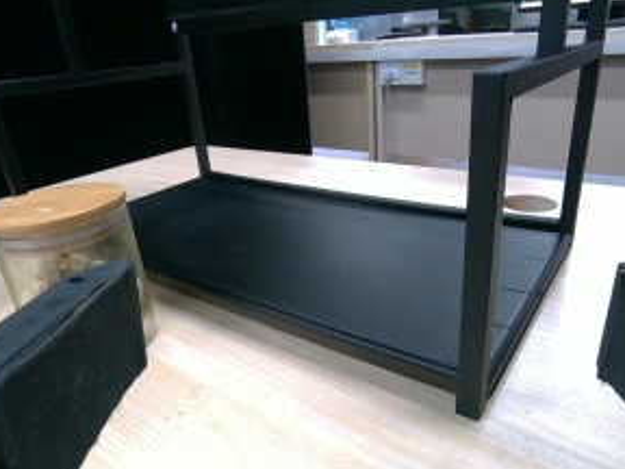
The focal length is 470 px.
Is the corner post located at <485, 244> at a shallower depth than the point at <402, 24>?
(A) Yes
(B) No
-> (A) Yes
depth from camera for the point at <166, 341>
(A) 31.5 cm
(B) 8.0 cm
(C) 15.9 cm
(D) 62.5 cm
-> (A) 31.5 cm
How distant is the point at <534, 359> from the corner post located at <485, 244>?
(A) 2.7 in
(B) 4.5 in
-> (B) 4.5 in
